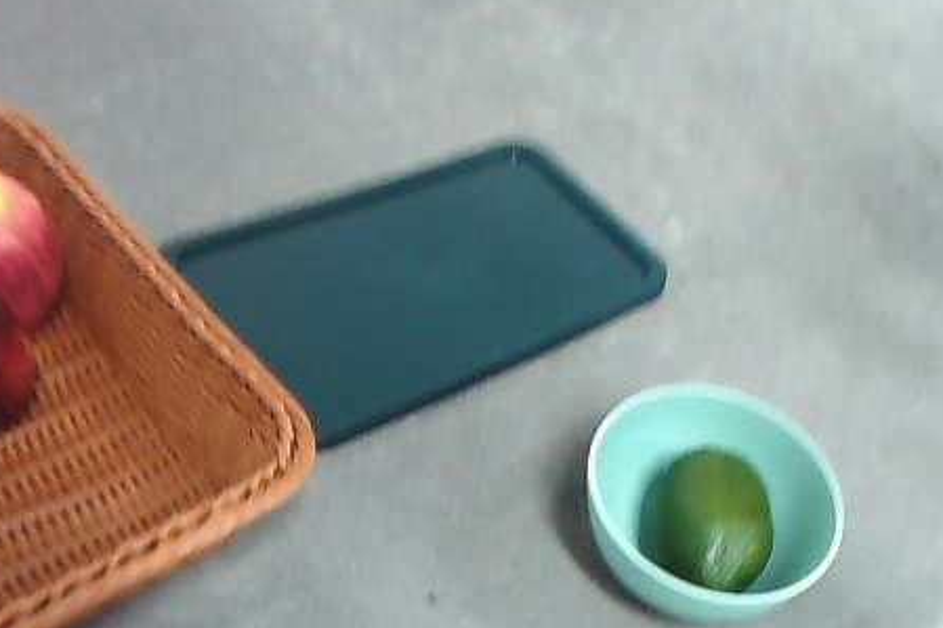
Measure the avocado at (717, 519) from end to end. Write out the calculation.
Actual size ~ 5.7 cm
Endpoints: (650, 519), (771, 519)
Apparent size = 771 - 650 = 121 px
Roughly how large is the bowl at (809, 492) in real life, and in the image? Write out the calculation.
Actual size ~ 12.1 cm
Endpoints: (589, 511), (838, 492)
Apparent size = sqrt((838 - 589)**2 + (511 - 492)**2) = 250 px
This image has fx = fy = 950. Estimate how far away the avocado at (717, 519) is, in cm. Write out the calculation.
Distance = focal length * actual size / apparent size = 950 * 5.7 / 121 = 44.8 cm
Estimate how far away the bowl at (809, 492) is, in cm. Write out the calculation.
Distance = focal length * actual size / apparent size = 950 * 12.1 / 250 = 46.0 cm
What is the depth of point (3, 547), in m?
0.397
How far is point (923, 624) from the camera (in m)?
0.474
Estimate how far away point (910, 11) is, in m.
0.904
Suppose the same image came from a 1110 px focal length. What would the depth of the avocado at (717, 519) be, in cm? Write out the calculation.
Distance = focal length * actual size / apparent size = 1110 * 5.7 / 121 = 52.3 cm
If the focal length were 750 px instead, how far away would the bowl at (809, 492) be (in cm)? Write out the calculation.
Distance = focal length * actual size / apparent size = 750 * 12.1 / 250 = 36.3 cm
